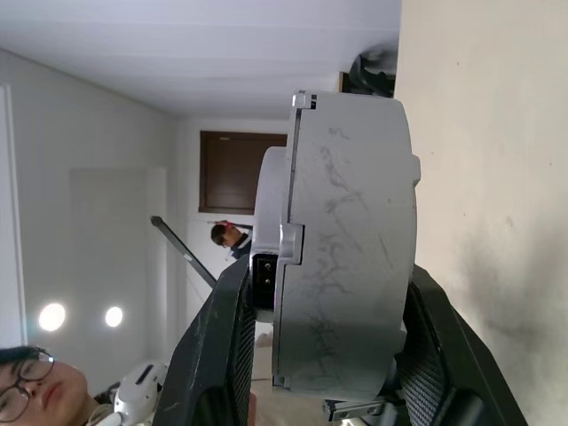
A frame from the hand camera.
I'd like the distance from the camera to point [382, 200]. Tell me briefly.
=> The camera is 7.1cm from point [382, 200].
What's the depth to point [413, 215]? Tell me briefly.
=> I'd say 6.9cm.
What's the camera's distance to point [349, 305]? Tell me briefly.
=> It's roughly 7.0cm from the lens.
Guess how far point [343, 200] is from the lens. Tell me briefly.
=> About 7.2cm from the camera.
